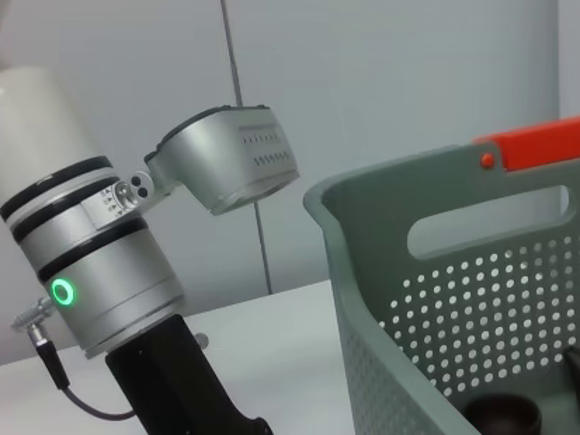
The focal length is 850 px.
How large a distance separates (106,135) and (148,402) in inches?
14.73

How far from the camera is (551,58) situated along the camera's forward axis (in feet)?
2.67

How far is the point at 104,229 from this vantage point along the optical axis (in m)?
0.40

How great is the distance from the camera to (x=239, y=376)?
2.154 ft

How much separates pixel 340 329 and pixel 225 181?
0.329 ft

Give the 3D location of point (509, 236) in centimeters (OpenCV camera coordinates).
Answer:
(13.4, 1.2, 51.5)

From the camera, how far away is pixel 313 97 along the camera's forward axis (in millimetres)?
764

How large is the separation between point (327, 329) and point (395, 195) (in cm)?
25.0

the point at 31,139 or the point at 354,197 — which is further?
the point at 354,197

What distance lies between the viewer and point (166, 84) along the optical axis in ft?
2.38

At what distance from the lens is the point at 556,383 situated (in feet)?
1.81

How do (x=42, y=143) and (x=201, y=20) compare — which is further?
(x=201, y=20)

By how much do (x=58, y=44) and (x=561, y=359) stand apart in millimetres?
451

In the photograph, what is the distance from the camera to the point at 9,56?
0.69m

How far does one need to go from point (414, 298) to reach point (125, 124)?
0.33 metres

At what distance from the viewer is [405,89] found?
785mm

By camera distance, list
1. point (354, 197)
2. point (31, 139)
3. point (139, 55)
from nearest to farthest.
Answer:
point (31, 139) → point (354, 197) → point (139, 55)

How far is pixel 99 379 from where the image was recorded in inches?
26.88

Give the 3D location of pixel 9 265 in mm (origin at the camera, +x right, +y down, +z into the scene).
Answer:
(-238, 41, 742)

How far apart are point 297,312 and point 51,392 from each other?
0.690 feet

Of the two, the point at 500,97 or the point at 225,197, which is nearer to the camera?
the point at 225,197

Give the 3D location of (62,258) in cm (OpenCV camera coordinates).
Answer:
(-10.2, 1.9, 39.1)

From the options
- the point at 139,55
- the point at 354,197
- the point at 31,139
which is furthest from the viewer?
the point at 139,55
